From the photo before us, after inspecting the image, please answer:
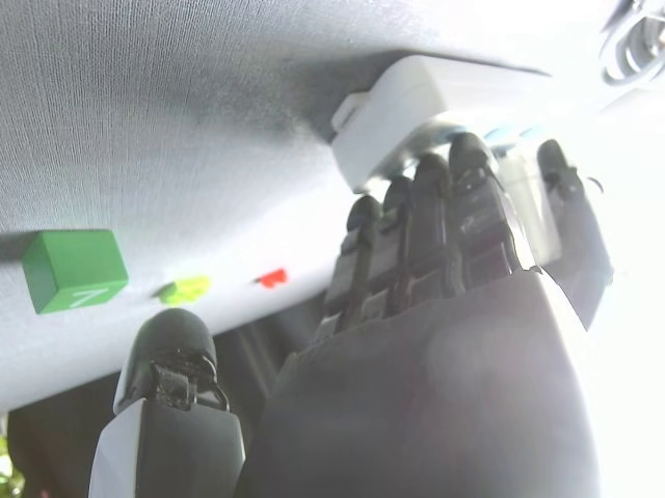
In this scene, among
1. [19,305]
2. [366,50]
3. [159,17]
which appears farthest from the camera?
[19,305]

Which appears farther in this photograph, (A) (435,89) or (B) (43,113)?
(A) (435,89)

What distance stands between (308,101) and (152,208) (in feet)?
0.30

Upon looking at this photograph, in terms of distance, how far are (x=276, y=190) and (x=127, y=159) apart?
0.09 m

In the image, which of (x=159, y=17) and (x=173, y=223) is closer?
(x=159, y=17)

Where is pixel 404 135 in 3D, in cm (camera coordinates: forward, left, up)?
(14.9, -2.1, 5.7)

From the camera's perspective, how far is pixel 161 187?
0.511 feet

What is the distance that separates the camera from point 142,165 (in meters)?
0.14

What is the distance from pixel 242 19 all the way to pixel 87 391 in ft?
2.13

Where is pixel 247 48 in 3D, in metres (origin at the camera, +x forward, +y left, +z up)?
(0.110, 0.035, 0.070)

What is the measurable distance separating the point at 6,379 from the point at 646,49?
0.59 meters

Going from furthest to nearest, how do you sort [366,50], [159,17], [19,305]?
[19,305]
[366,50]
[159,17]

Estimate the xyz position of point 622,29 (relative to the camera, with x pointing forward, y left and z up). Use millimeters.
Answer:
(197, -158, 140)

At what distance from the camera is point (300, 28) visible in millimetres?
113

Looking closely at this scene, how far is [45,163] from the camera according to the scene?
0.366 feet

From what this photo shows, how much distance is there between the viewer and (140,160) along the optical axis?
133mm

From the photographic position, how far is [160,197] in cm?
16.3

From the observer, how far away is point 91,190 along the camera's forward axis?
0.14m

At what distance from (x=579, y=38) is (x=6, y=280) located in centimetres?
34.4

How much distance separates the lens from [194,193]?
174 mm

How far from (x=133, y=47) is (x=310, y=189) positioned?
0.15 m

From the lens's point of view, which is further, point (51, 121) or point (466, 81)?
point (466, 81)

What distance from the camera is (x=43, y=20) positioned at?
0.246 ft
